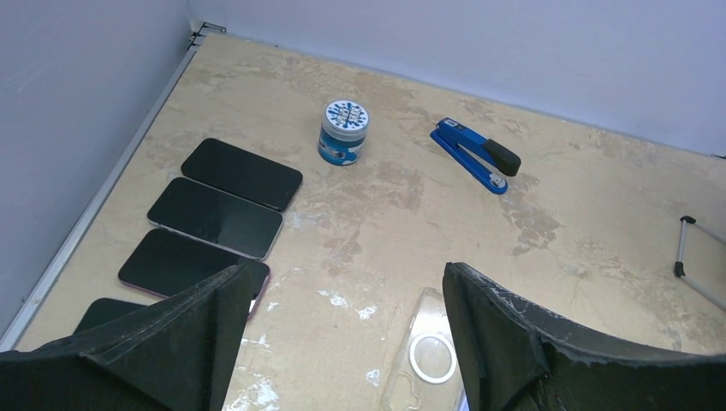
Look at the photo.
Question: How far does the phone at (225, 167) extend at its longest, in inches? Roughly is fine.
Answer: 6 inches.

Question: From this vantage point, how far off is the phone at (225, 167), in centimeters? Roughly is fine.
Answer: 48 centimeters.

